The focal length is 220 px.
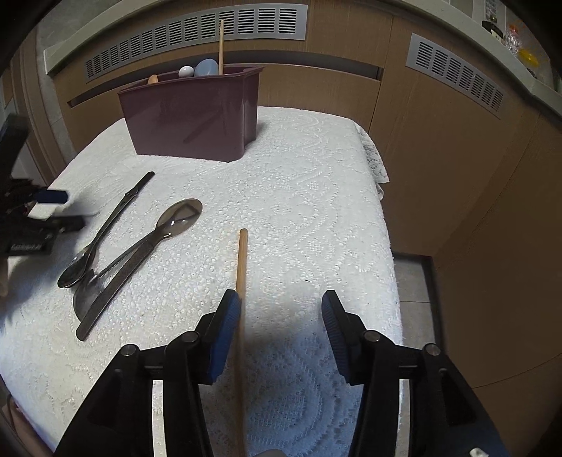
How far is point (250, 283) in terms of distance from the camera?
0.485 feet

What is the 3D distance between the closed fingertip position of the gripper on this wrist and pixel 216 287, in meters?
0.048

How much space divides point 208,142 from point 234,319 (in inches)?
7.85

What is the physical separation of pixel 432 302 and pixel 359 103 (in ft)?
2.469

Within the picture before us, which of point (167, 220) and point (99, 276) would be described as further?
point (167, 220)

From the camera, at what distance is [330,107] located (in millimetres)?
366

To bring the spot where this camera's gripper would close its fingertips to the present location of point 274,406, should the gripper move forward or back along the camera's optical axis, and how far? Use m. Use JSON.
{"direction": "back", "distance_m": 0.031}

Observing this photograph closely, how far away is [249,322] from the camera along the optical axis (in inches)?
5.14

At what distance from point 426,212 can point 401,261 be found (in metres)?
0.323

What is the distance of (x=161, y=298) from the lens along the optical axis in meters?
0.135

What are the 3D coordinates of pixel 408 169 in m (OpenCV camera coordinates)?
(0.311, -0.167, 0.438)

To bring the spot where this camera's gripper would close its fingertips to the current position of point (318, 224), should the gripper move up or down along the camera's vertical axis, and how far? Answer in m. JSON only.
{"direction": "up", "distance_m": 0.048}

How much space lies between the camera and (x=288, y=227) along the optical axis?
181mm

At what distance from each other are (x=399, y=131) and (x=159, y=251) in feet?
1.572

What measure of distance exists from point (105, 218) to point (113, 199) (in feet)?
0.103

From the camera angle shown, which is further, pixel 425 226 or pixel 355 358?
pixel 425 226

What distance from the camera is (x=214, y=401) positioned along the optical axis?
97 millimetres

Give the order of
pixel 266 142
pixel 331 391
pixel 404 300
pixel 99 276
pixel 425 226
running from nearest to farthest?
pixel 331 391 < pixel 99 276 < pixel 266 142 < pixel 425 226 < pixel 404 300

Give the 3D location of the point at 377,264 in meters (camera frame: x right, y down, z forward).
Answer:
(0.079, 0.021, 0.162)

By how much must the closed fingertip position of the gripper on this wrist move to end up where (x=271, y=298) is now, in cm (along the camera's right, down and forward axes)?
(-0.6, 0.4, 1.2)

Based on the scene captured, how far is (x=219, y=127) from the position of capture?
0.205m

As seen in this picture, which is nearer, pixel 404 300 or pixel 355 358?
pixel 355 358

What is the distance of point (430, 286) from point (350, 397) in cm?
83.3

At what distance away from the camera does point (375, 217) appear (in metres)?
0.195

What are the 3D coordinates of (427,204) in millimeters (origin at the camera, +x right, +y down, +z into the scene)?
(416, -98, 502)

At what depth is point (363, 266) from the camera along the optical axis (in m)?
0.160

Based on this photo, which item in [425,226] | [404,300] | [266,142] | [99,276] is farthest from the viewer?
[404,300]
